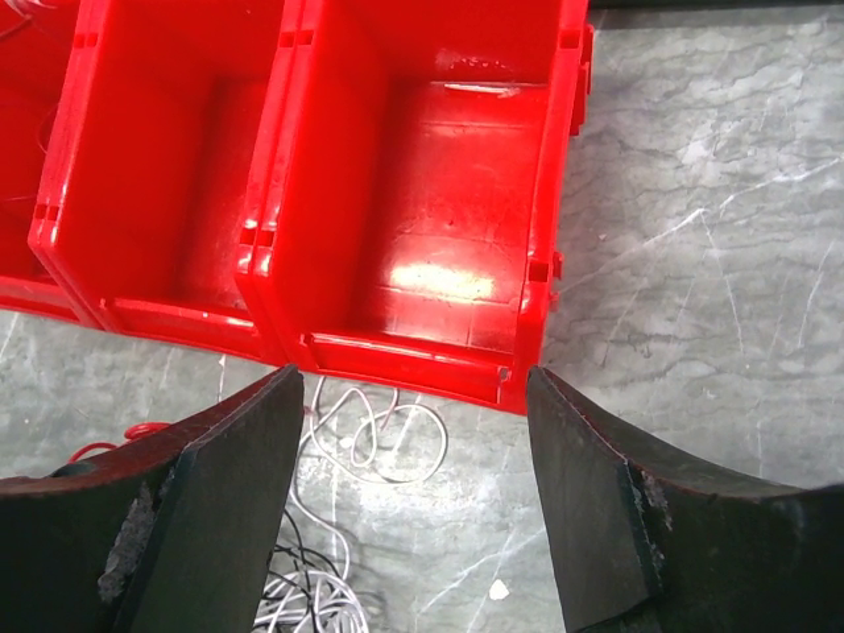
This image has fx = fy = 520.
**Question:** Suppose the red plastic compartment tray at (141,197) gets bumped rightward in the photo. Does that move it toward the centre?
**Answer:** yes

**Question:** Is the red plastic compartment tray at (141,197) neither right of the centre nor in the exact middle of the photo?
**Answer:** yes

